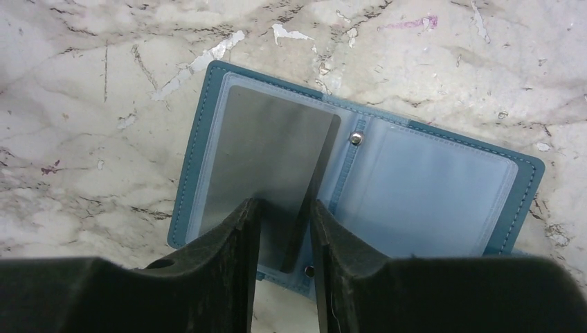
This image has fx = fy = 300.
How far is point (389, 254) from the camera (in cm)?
15.1
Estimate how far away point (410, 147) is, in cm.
14.3
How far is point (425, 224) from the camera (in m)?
0.15
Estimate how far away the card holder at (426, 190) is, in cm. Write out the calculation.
Actual size ≈ 16.9 cm
Edge pixels: (186, 155), (508, 253)
Apparent size = sqrt((508 - 186)^2 + (253 - 155)^2) = 337 px
Distance from the camera = focal length * actual size / apparent size = 300 * 16.9 / 337 = 15.0 cm
